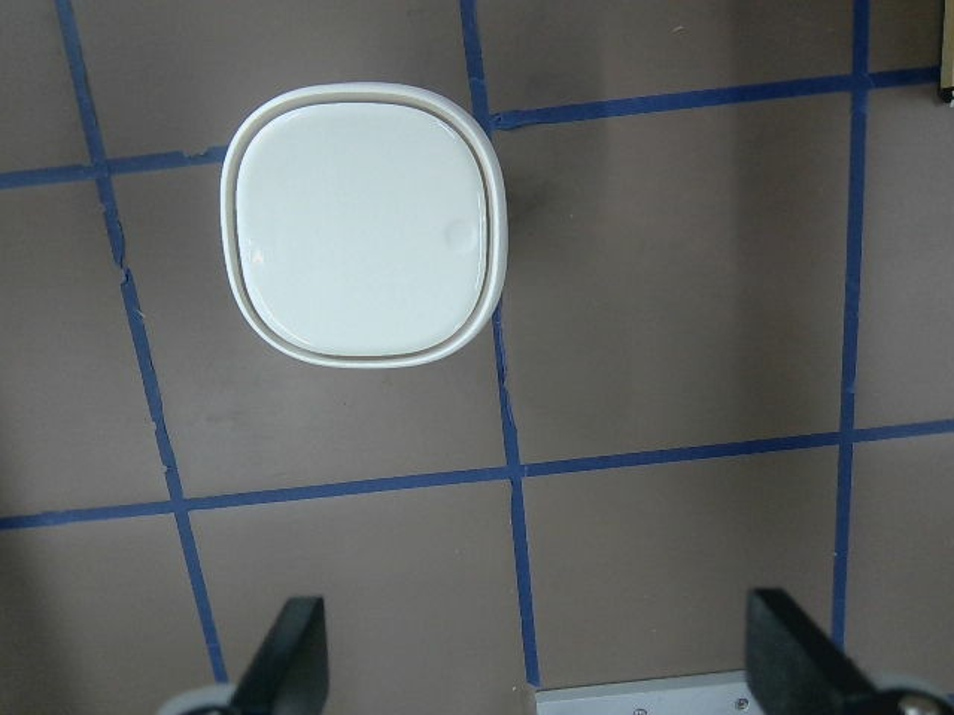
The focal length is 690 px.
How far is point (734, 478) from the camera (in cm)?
50.0
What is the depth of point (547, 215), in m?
0.447
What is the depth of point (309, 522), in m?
0.506
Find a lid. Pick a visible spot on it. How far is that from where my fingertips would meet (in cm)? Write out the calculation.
Where the fingertips would meet: pixel (532, 611), depth ≈ 16.0 cm
Lid: pixel (365, 227), depth ≈ 31.2 cm
Ahead = object depth - fingertip depth = 31.2 - 16.0 = 15.2 cm
Right of the fingertips ≈ -6.5 cm
Down from the fingertips ≈ -11.7 cm
Total distance = √(ahead² + right² + down²) = √(15.2² + (-6.5)² + (-11.7)²) = 20.3 cm
